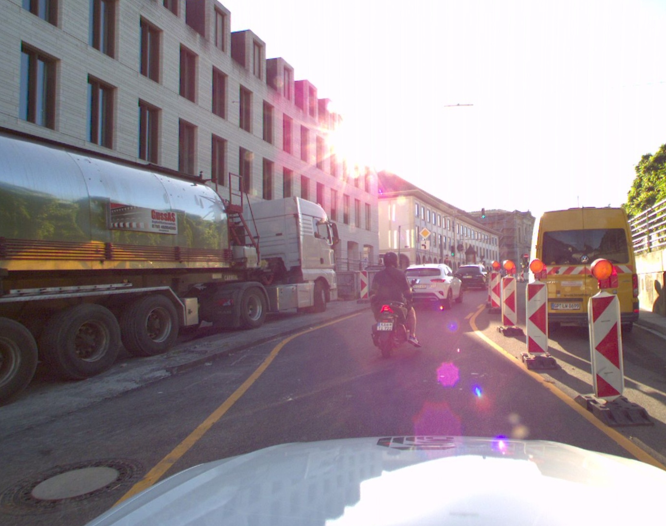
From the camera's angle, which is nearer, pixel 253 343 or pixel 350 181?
pixel 253 343

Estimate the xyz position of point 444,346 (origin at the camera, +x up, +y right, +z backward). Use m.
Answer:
(-1.47, 2.02, -8.13)

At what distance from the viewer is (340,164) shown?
4071 cm

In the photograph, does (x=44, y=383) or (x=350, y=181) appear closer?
(x=44, y=383)

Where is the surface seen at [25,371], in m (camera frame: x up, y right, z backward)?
(-1.31, -3.69, -6.53)

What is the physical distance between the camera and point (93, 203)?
7.66m

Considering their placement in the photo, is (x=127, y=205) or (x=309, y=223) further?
(x=309, y=223)

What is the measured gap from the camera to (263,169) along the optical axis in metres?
30.4

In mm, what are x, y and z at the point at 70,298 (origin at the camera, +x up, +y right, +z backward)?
(-498, -3643, -7425)

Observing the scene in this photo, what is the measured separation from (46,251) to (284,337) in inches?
175

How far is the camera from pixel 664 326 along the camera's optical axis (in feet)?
27.2

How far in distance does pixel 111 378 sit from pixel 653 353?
26.3 ft

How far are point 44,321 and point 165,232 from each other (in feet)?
7.91

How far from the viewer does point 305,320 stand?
40.4 feet

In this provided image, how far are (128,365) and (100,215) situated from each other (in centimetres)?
230

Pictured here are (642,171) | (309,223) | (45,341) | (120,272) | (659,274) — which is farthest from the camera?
(642,171)

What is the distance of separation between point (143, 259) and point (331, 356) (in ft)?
12.0

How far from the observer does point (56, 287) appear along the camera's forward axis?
24.9ft

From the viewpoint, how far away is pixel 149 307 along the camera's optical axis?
27.6ft

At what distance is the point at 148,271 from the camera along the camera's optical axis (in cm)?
968

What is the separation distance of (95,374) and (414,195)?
2145 inches

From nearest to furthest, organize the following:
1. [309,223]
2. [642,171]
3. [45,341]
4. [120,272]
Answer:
1. [45,341]
2. [120,272]
3. [309,223]
4. [642,171]

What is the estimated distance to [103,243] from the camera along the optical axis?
7.82 m
